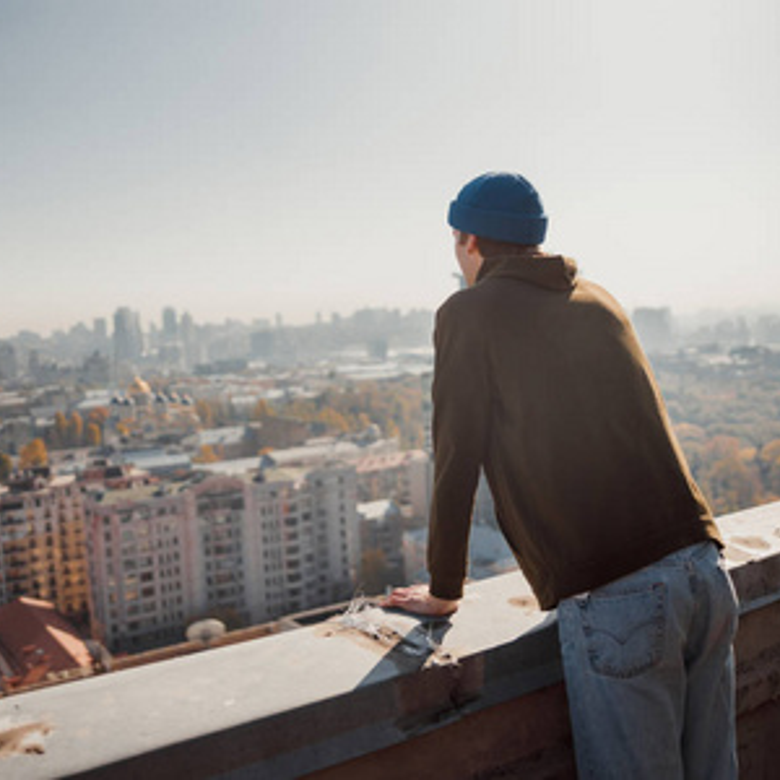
(1) Report the depth value at the jacket sleeve at x=456, y=443.
Solution: 2.29 m
(2) What's the range from the camera to the dark olive jacket?
Solution: 2.27 m
(3) Please report the distance between the lens and the knit hat.
Solution: 2.33 m
(4) What distance separates point x=633, y=625 from the camera?
Solution: 2.26 m
(5) need distance the dark olive jacket at x=552, y=435 to the knit hat at x=500, y=209
Solution: 0.49 m
